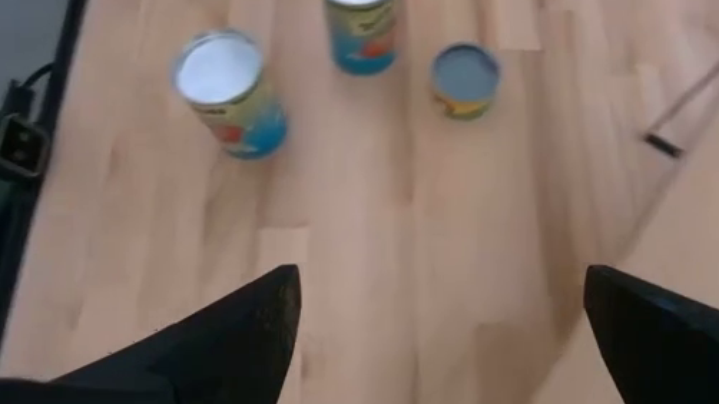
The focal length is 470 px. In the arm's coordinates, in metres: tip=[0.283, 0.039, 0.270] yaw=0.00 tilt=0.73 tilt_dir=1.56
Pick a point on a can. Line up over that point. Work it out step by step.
Can: at (219, 79)
Going straight down, the gripper lands at: (418, 354)
Gap right in the image ≈ -0.150 m
Gap up in the image ≈ 0.190 m
Image right, in the arm's axes = (cos(yaw), sin(yaw)) = (cos(0.00), sin(0.00)) = (1.000, 0.000)
Image up, in the arm's axes = (-sin(yaw), cos(yaw)) = (0.000, 1.000)
Move = gap right × image right + gap up × image up = -0.150 × (1.000, 0.000) + 0.190 × (0.000, 1.000) = (-0.150, 0.190) m
Target = tip + move = (0.283, 0.039) + (-0.150, 0.190) = (0.133, 0.229) m
Length of the move = √((-0.150)² + 0.190²) = 0.242 m
Lined up already (within 0.02 m)? 0.242 ≥ 0.02, so no
